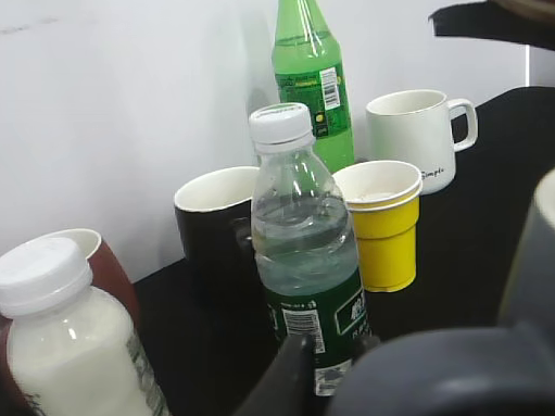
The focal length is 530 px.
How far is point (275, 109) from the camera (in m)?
0.279
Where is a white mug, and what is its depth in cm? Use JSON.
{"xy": [412, 136], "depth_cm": 53.0}
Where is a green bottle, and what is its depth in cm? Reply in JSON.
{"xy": [311, 71], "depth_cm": 45.4}
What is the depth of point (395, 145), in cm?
53.9
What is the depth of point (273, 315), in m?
0.310
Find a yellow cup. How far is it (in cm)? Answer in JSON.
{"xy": [383, 222], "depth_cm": 37.8}
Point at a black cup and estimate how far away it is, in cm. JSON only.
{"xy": [216, 244], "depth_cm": 39.8}
